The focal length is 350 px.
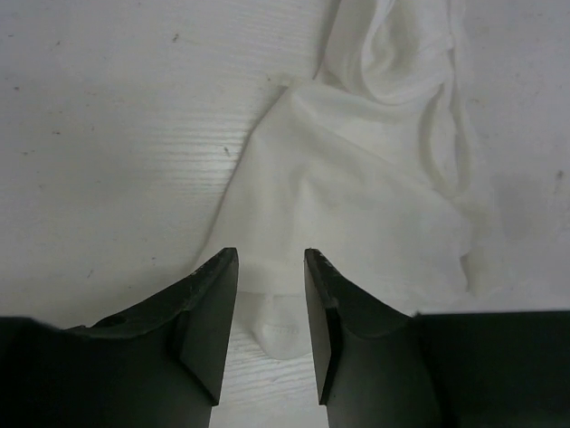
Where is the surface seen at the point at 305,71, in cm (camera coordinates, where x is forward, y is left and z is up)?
(21.6, -1.2, 8.7)

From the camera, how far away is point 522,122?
0.297 m

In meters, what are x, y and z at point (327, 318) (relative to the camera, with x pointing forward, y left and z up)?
(0.080, -0.009, -0.024)

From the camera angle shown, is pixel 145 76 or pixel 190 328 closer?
pixel 190 328

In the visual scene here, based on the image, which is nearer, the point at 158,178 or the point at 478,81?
the point at 158,178

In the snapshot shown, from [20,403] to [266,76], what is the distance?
19.9 centimetres

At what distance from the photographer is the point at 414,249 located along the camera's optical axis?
0.808 ft

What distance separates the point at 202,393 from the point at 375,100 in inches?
8.18

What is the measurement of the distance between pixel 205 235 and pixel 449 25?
9.38 inches

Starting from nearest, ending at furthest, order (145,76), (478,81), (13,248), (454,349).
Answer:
(454,349), (13,248), (145,76), (478,81)

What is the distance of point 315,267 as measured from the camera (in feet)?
0.385

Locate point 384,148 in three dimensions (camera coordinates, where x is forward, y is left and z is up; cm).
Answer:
(23.9, -6.7, 4.4)

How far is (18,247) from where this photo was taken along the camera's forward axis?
0.157 m

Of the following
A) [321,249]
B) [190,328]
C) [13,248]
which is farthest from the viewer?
[321,249]

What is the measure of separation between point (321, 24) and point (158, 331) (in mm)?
216

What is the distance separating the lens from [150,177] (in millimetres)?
180

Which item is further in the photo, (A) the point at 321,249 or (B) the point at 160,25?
(A) the point at 321,249

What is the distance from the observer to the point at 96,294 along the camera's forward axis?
0.169 meters

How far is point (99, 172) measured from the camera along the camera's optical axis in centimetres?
17.1

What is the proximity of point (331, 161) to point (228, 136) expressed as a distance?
66mm

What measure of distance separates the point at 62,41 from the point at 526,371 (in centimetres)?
20.9

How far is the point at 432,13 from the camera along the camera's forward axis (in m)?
0.258

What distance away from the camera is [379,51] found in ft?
0.784
